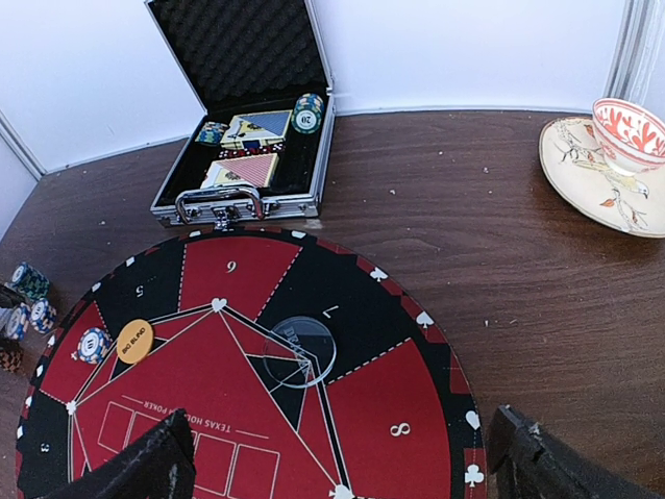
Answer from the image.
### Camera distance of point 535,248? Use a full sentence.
The camera is separated from point 535,248 by 299 millimeters.

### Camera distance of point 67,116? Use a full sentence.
The camera is separated from point 67,116 by 527 millimeters.

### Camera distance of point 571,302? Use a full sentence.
The camera is separated from point 571,302 by 260 millimeters.

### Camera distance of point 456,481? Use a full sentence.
The camera is separated from point 456,481 by 199 millimeters.

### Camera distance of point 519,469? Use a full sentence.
The camera is separated from point 519,469 by 74 millimeters.

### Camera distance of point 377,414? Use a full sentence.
The camera is separated from point 377,414 by 241 millimeters.

